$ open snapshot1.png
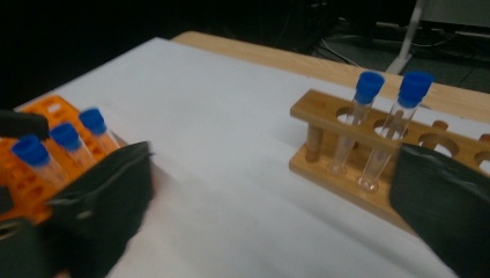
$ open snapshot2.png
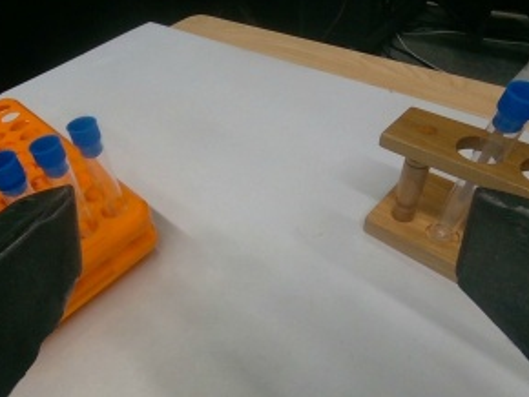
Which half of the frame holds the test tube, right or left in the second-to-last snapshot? right
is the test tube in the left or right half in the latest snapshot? left
